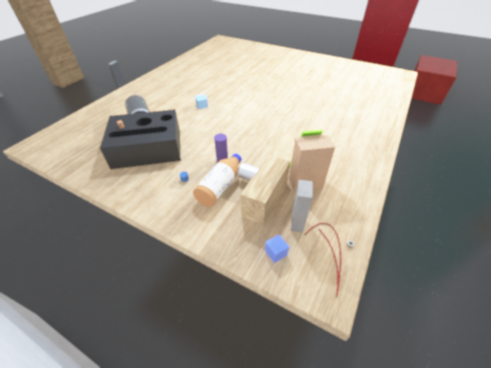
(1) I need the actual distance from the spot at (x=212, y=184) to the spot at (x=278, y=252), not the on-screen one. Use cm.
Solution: 22.8
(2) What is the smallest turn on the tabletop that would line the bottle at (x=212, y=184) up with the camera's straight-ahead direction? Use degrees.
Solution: 28
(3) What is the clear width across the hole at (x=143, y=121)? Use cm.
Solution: 4.8
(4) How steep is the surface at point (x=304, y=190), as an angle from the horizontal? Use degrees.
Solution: 0
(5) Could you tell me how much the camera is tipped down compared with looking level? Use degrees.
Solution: 46
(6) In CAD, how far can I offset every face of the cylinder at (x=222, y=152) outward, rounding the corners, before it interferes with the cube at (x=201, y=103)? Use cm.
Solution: 28.6
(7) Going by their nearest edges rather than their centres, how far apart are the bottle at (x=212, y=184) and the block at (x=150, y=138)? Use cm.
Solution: 12.9
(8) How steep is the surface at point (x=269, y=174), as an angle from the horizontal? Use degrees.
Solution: 0
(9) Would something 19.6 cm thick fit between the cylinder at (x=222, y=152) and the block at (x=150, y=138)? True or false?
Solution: False
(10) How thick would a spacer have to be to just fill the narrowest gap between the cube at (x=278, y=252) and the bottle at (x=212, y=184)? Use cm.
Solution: 16.5
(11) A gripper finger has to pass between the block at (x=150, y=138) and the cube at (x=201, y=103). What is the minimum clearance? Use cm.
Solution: 13.8
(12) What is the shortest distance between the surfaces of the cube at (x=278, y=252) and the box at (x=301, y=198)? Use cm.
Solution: 4.6
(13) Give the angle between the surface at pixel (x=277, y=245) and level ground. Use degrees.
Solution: 1
